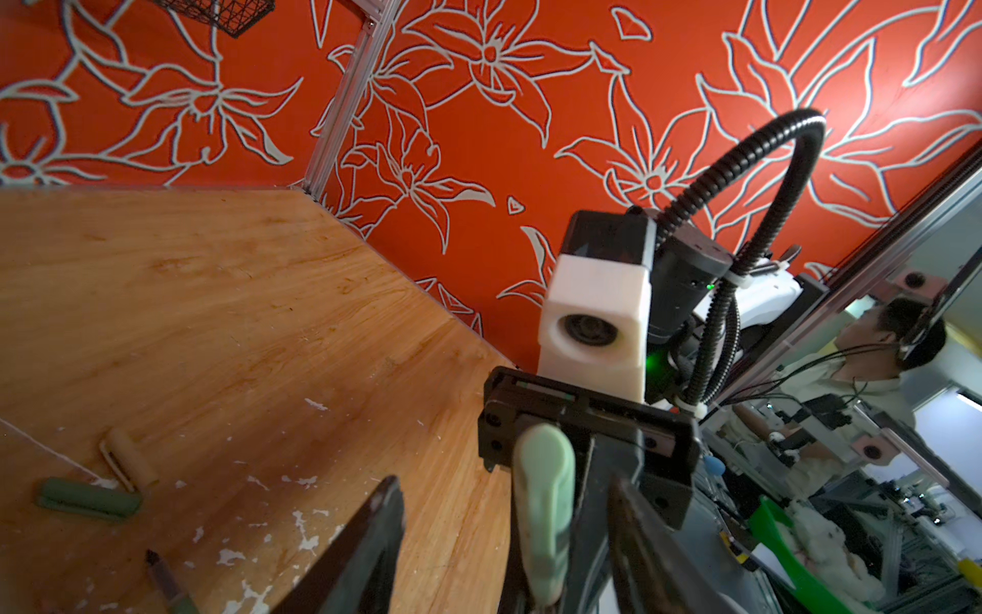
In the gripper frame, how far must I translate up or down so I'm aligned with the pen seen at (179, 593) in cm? Down: 20.0cm
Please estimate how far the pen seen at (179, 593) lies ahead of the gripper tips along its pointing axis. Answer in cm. 6.8cm
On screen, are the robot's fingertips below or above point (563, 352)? Below
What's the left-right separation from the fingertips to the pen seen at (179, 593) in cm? Left: 22.7cm
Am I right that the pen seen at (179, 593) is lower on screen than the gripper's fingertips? Yes
